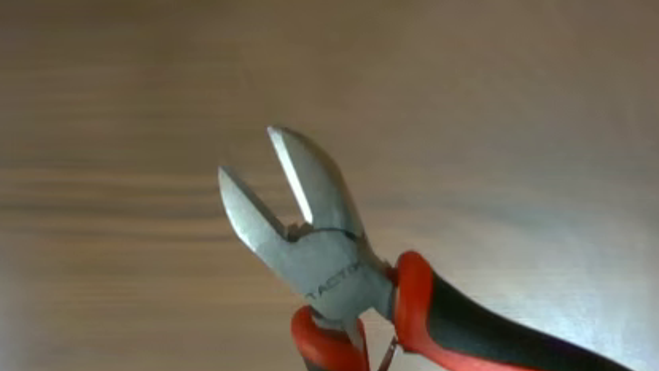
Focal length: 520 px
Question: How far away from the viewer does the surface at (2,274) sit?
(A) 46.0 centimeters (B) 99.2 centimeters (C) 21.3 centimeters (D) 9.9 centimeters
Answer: C

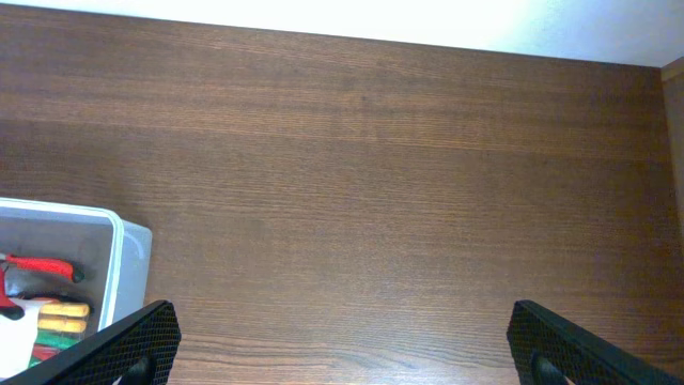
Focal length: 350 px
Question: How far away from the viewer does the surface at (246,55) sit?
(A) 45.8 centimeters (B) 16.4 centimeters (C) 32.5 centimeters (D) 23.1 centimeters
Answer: A

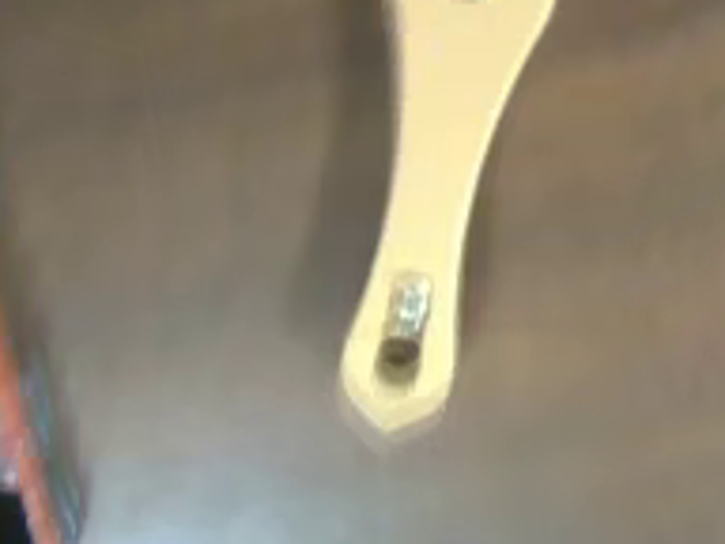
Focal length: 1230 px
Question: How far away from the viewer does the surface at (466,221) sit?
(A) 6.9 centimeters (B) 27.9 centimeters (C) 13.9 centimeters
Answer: B

